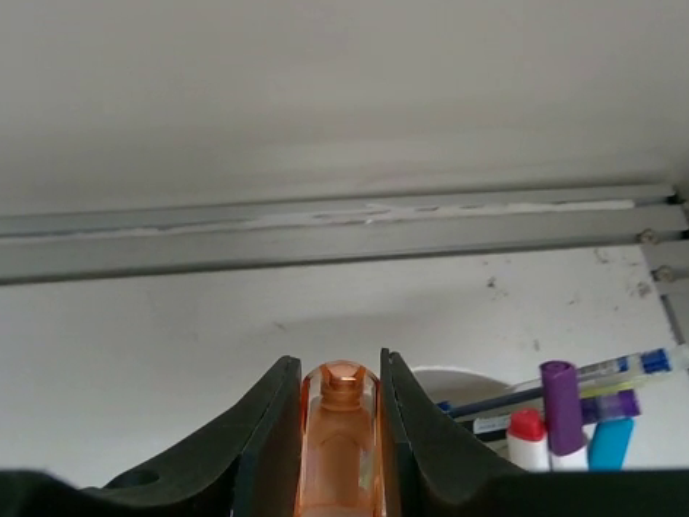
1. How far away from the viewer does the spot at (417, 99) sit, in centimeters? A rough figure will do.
Roughly 29cm.
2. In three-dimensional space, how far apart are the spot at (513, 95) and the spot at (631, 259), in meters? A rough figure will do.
Roughly 0.15m.
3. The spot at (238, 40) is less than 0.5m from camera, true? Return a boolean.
True
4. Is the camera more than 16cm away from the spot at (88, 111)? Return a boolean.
True
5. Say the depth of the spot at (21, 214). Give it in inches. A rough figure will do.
Roughly 13in.
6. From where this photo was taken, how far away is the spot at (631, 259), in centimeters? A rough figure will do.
Roughly 37cm.
